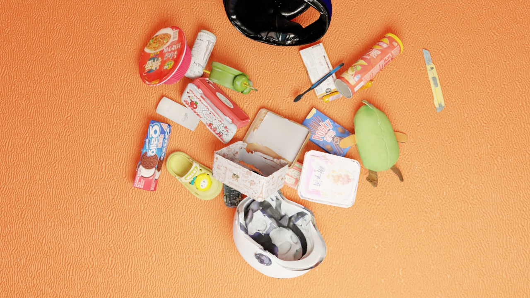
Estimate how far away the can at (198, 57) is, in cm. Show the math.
Opposite edges: (209, 31), (190, 78)
True span parallel to the image plane ≈ 15.5 cm
Apparent span = √((209 − 190)² + (78 − 31)²) = 51 px
Focal length ≈ 380 px
Distance from the camera = focal length × true span / apparent span = 380 × 15.5 / 51 = 115.5 cm
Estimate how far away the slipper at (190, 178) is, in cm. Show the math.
Opposite edges: (170, 153), (217, 195)
True span parallel to the image plane ≈ 18.2 cm
Apparent span = √((217 − 170)² + (195 − 153)²) = 63 px
Distance from the camera = focal length × true span / apparent span = 380 × 18.2 / 63 = 109.8 cm
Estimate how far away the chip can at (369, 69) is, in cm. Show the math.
Opposite edges: (338, 92), (398, 38)
True span parallel to the image plane ≈ 23.4 cm
Apparent span = √((398 − 338)² + (92 − 38)²) = 81 px
Distance from the camera = focal length × true span / apparent span = 380 × 23.4 / 81 = 109.8 cm
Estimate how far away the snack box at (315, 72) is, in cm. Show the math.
Opposite edges: (310, 46), (328, 93)
True span parallel to the image plane ≈ 15.2 cm
Apparent span = √((328 − 310)² + (93 − 46)²) = 50 px
Distance from the camera = focal length × true span / apparent span = 380 × 15.2 / 50 = 115.5 cm
